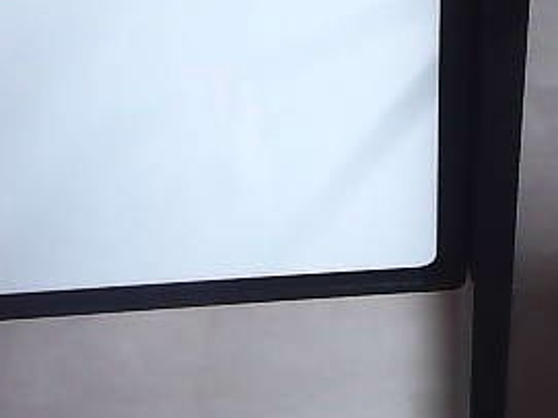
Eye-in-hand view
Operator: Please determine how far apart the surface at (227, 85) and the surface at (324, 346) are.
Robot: Roughly 1130 mm.
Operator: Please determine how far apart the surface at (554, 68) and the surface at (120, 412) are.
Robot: Roughly 1315 mm.
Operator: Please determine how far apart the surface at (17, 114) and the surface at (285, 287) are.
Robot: Roughly 162 mm.
